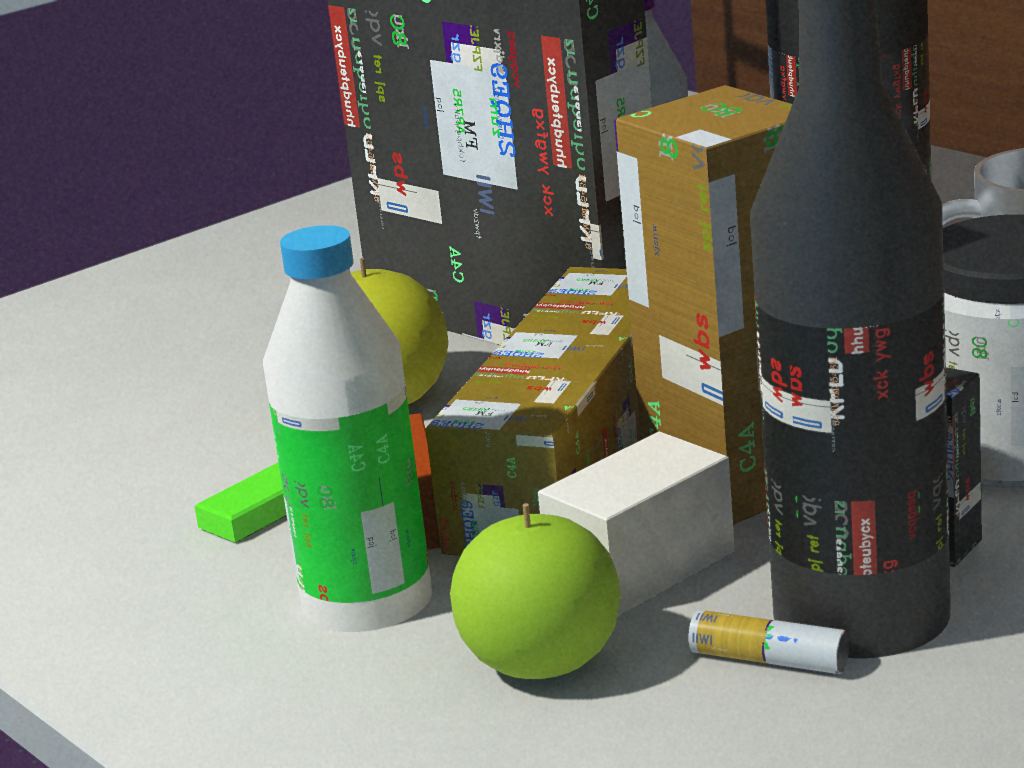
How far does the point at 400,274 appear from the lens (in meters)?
1.182

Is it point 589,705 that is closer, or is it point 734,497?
point 589,705

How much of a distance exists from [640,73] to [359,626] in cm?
36.2

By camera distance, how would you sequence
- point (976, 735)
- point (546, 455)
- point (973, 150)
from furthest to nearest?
point (973, 150), point (546, 455), point (976, 735)

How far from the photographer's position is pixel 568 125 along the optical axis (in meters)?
1.158

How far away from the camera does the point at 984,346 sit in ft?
3.313

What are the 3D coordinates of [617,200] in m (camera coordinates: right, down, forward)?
(0.057, -0.099, 1.177)

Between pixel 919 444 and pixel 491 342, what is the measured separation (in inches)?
16.69

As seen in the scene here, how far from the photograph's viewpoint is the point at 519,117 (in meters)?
1.181

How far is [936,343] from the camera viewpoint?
87.5 cm

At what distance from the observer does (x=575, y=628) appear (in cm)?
89.4

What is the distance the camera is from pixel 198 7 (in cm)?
557.4

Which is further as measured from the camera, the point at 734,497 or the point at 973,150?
the point at 973,150

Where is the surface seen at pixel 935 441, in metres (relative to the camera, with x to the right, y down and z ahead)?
(0.172, 0.023, 0.890)

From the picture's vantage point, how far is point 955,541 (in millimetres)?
971

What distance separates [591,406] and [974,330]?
0.593ft

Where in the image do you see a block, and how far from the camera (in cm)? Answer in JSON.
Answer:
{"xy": [244, 506], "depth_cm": 107.0}

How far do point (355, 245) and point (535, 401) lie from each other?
1.456 feet
